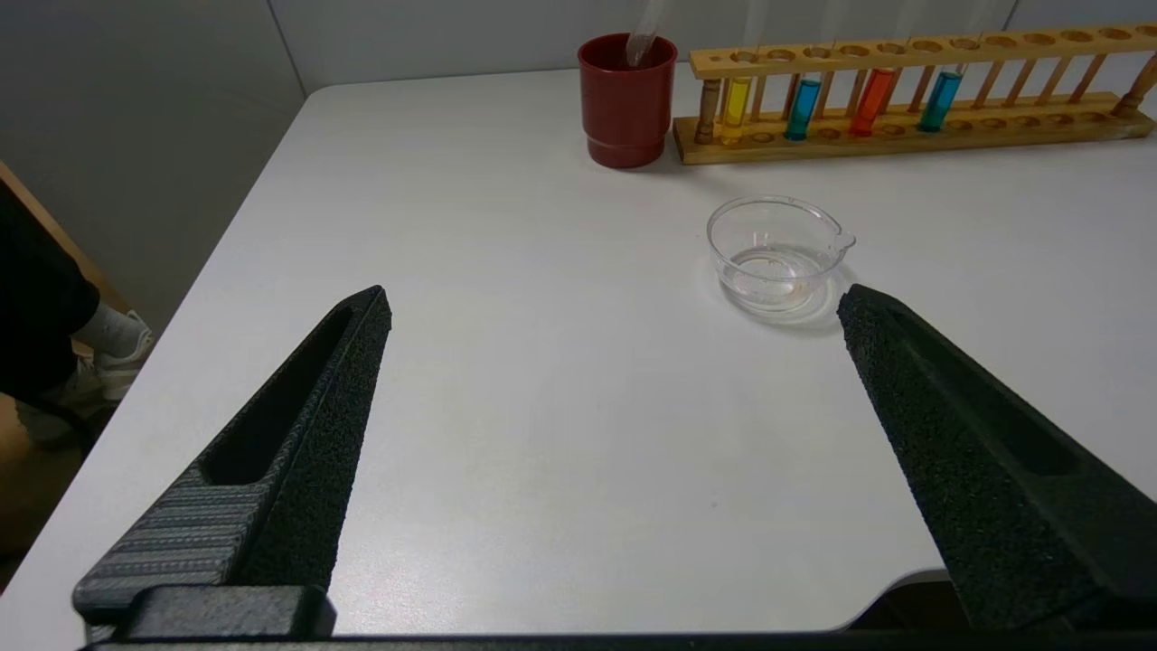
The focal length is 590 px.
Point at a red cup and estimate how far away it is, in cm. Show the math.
Location: (625, 91)
Edge pixels: (582, 100), (671, 100)
Apparent span = 671 - 582 = 89 px
Actual span ≈ 7.3 cm
Depth = focal length × actual span / apparent span = 590 × 7.3 / 89 = 48.4 cm
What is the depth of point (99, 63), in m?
0.678
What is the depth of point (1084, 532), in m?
0.066
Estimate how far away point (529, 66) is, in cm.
66.7
